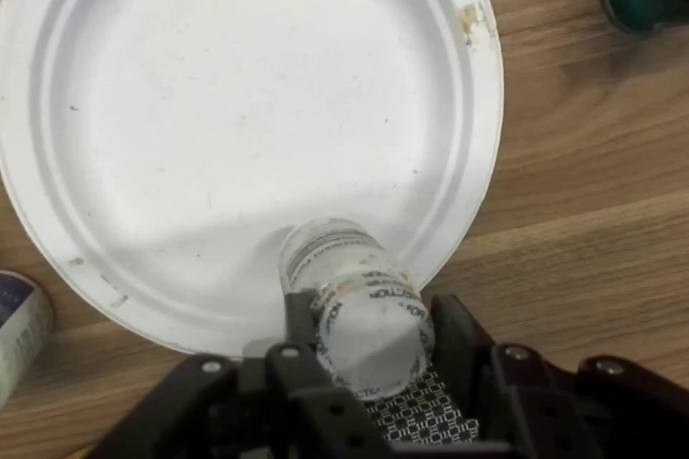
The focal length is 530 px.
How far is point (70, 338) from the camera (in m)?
0.27
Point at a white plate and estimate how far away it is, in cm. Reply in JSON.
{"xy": [209, 117], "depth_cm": 23.9}
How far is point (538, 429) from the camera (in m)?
0.09
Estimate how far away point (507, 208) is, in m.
0.27
